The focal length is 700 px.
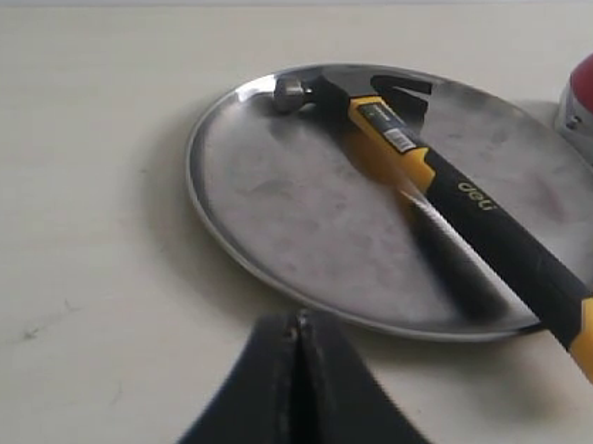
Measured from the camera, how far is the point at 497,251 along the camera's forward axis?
0.35 meters

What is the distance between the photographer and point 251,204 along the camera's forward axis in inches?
15.84

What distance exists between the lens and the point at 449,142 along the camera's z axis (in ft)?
1.56

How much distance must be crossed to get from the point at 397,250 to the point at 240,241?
0.287ft

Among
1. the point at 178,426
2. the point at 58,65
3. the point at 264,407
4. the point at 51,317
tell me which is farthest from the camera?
the point at 58,65

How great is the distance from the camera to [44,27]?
54.0 cm

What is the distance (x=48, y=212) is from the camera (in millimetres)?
382

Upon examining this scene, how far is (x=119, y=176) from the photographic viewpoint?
0.41 meters

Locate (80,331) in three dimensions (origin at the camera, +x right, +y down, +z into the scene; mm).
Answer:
(-99, 50, 324)

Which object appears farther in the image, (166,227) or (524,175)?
(524,175)

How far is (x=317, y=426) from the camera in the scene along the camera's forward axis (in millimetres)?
85

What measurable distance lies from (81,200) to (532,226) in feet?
0.86

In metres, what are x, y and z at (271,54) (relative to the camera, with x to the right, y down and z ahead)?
(-0.020, -0.134, 0.550)

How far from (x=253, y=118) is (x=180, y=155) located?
6.0 cm

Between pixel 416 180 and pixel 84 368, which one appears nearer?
pixel 84 368

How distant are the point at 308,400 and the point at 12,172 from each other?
354 millimetres

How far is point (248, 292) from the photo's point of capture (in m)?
0.35

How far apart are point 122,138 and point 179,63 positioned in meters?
0.11

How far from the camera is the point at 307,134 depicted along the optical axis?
0.46 meters

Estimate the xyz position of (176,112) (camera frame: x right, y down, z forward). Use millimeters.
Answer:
(-82, -74, 470)

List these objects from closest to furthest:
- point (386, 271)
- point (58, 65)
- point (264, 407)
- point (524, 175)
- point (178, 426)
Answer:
point (264, 407) < point (178, 426) < point (386, 271) < point (524, 175) < point (58, 65)

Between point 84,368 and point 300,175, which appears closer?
point 84,368

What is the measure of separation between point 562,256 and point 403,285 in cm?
9.8
